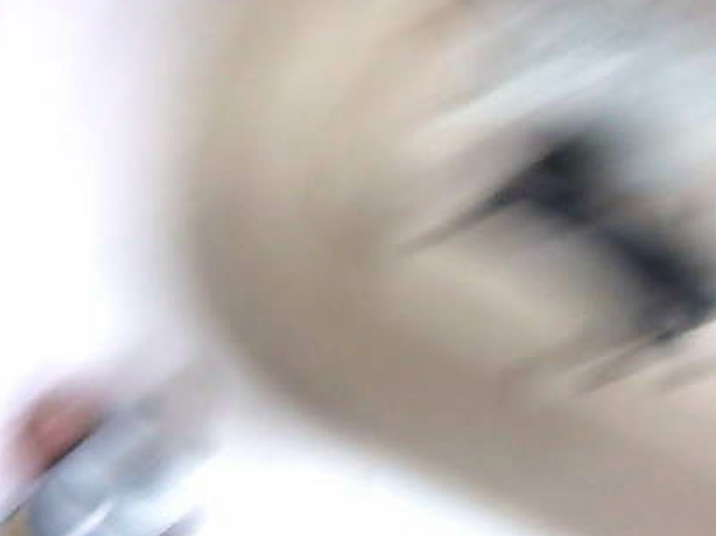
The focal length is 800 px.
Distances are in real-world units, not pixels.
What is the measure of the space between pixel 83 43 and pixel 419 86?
0.069m

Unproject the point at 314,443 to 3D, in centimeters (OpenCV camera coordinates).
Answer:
(-1.1, 4.3, 19.6)

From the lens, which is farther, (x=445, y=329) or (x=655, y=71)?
(x=445, y=329)

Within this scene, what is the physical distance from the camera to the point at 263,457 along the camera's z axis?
0.654ft

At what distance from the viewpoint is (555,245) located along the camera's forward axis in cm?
16.8

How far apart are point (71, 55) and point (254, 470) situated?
4.16 inches

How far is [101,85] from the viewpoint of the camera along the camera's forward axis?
0.546 feet

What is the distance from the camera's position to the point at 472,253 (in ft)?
0.560

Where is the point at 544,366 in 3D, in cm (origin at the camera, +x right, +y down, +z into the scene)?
(4.1, 2.2, 17.7)

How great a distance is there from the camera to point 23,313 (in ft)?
0.623

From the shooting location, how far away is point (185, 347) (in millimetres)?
189

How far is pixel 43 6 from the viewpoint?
0.161 m

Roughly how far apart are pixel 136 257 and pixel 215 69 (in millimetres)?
47

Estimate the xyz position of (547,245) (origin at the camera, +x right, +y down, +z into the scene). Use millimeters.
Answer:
(40, -5, 168)

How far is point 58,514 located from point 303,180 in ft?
0.296

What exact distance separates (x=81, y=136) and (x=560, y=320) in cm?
11.0

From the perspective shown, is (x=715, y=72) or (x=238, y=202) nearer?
(x=715, y=72)

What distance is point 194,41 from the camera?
0.161m

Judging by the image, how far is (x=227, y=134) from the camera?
0.550ft

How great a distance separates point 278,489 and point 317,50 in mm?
109

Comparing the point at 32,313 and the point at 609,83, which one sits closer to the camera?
the point at 609,83
